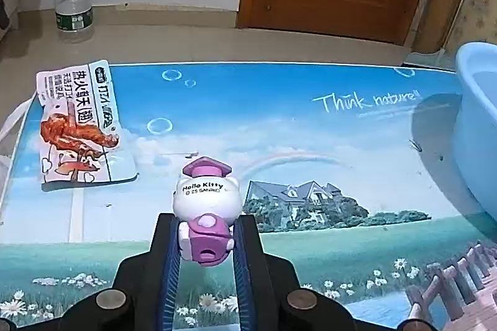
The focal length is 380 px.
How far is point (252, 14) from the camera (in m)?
1.651
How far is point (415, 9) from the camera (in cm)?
165.0
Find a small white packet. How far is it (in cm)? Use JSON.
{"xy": [82, 131], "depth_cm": 29.6}
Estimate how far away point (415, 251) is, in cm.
23.7
